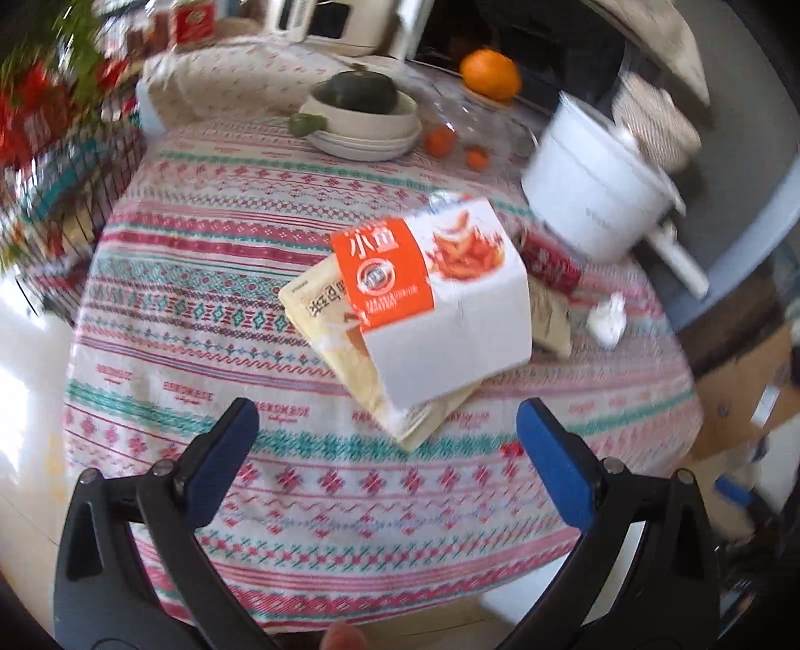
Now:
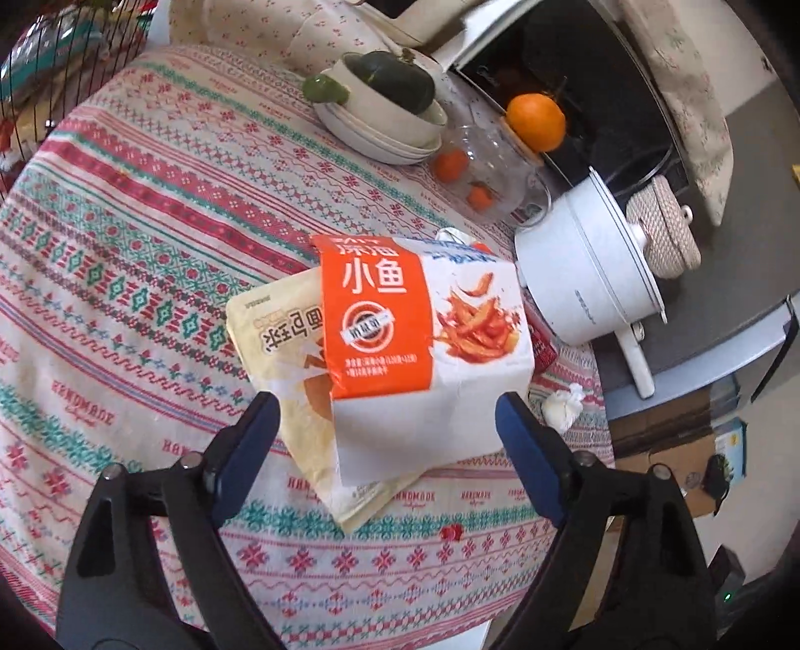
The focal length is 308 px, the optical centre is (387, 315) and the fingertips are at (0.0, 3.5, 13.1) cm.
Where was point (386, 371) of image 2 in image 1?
[396, 303]
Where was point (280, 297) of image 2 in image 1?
[314, 279]
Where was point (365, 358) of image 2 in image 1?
[379, 298]
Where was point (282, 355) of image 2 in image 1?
[326, 317]
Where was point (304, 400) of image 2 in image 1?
[349, 346]
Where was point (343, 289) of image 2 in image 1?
[352, 257]
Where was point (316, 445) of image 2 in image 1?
[368, 378]
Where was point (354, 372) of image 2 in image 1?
[373, 310]
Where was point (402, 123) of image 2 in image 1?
[379, 125]
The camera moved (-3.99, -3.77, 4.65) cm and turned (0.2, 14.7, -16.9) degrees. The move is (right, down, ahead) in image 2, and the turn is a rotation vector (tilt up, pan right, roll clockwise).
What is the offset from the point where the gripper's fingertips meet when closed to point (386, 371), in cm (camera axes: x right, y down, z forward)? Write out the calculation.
Match in image 1: (396, 303)
Lens distortion: small
Without the rotation = (396, 303) rotated by (-0.2, -14.7, 16.9) degrees = (320, 295)
Parallax in y = 295 − 371 = -76 px
Pixels from centre = 295 − 315 = -20 px
Depth = (focal length × move down − pixels from centre × move ahead) ÷ parallax = (308 × (-3.77) − (-20) × 4.65) ÷ (-76) = (-1161.16 − (-93)) ÷ (-76) = -1068.16 ÷ (-76) = 14.1 cm
Right of the camera = (x − centre x) × depth ÷ focal length = (386 − 387) × 14.1 ÷ 308 = 0.0 cm
Down from the camera = (y − centre y) × depth ÷ focal length = (371 − 315) × 14.1 ÷ 308 = 2.6 cm
From the fingertips = (right, down, depth) − fingertips = (0.0, 2.6, 14.1) − (0.0, 3.5, 13.1) = (0.0, -0.9, 1.0) cm
Between the fingers? maybe
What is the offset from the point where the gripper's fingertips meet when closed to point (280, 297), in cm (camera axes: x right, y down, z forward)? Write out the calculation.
Match in image 1: (314, 279)
Lens distortion: small
Without the rotation = (314, 279) rotated by (-0.2, -14.7, 16.9) degrees = (240, 243)
Parallax in y = 243 − 297 = -54 px
Pixels from centre = 243 − 315 = -72 px
Depth = (focal length × move down − pixels from centre × move ahead) ÷ parallax = (308 × (-3.77) − (-72) × 4.65) ÷ (-54) = (-1161.16 − (-334.8)) ÷ (-54) = -826.36 ÷ (-54) = 15.3 cm
Right of the camera ≈ -5.6 cm
Down from the camera ≈ -0.9 cm
From the fingertips = (right, down, depth) − fingertips = (-5.6, -0.9, 15.3) − (0.0, 3.5, 13.1) = (-5.6, -4.4, 2.2) cm
Between the fingers? no
